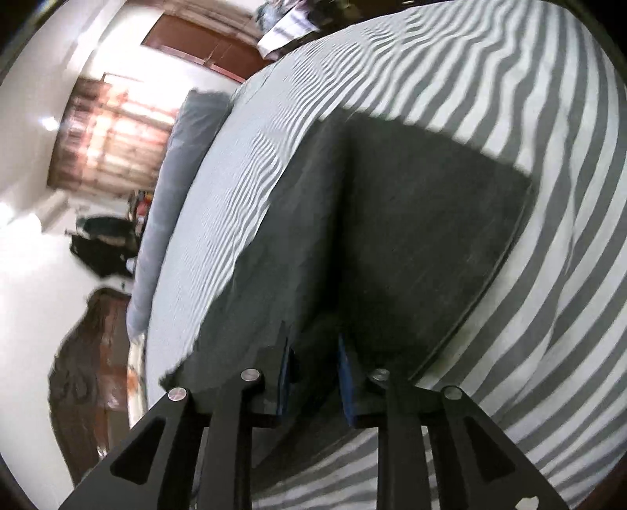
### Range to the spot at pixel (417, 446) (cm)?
Looks like 4.3 cm.

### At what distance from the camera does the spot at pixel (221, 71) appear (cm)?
Looks like 240.7 cm.

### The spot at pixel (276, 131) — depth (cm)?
29.1 cm from the camera.

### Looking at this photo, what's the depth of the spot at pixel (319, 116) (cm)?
Maybe 20.7 cm.

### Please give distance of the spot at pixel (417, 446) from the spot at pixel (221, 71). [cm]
Close to 388.9 cm.

